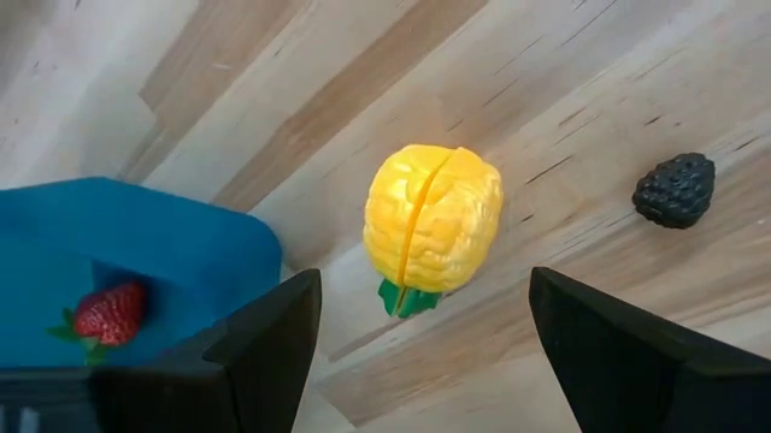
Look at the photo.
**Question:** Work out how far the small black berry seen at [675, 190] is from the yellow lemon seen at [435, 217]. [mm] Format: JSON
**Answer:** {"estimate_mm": 85}

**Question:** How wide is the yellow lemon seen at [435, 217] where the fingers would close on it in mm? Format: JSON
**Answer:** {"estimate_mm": 45}

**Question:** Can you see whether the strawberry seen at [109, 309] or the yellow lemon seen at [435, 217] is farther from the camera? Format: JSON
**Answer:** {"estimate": "strawberry"}

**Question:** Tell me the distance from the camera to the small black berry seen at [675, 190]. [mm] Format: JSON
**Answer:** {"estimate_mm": 133}

